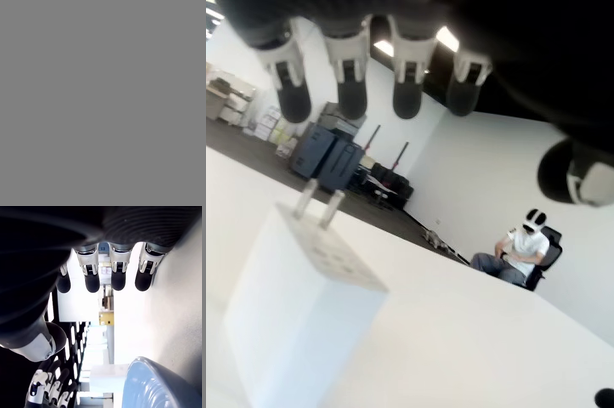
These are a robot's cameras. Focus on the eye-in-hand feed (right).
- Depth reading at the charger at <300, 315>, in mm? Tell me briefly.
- Roughly 97 mm from the viewpoint.
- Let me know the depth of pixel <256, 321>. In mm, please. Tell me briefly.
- About 114 mm.
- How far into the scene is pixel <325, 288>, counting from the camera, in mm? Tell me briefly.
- I'd estimate 95 mm.
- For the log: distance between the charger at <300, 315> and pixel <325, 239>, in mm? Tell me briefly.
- Somewhere around 38 mm.
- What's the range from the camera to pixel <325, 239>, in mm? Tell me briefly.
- About 129 mm.
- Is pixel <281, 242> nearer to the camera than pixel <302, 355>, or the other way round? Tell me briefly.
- Pretty sure it's pixel <302, 355>.
